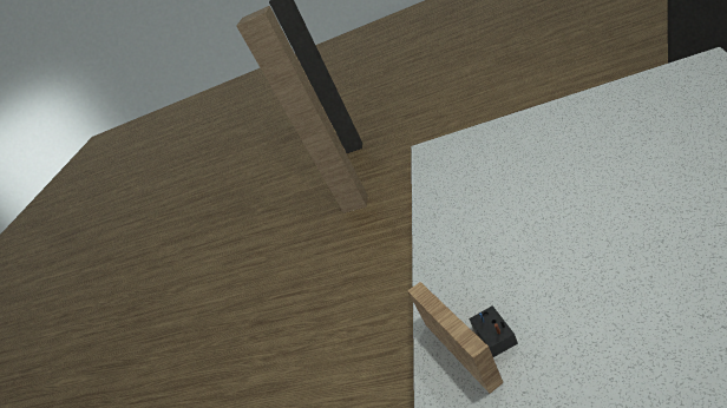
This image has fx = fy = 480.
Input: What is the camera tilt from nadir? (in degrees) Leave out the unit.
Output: 57
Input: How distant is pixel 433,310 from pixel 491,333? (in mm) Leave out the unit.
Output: 116
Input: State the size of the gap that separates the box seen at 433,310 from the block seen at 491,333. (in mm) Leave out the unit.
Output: 19
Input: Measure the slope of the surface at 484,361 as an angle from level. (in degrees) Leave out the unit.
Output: 90
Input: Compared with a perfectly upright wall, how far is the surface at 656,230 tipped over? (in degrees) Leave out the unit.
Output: 90
